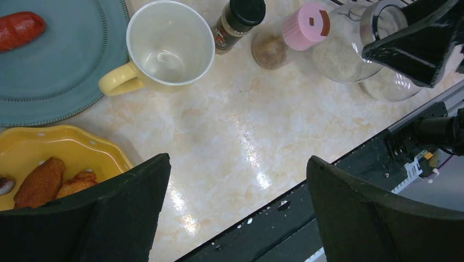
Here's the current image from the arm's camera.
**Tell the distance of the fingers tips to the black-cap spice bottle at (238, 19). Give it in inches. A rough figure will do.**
roughly 7 inches

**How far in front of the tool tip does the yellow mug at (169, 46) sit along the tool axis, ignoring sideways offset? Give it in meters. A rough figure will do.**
roughly 0.19 meters

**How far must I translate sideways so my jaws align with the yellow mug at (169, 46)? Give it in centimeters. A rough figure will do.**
left by 9 centimeters

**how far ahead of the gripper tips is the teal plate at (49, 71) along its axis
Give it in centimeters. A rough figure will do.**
roughly 14 centimeters

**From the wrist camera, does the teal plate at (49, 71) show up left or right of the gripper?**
left

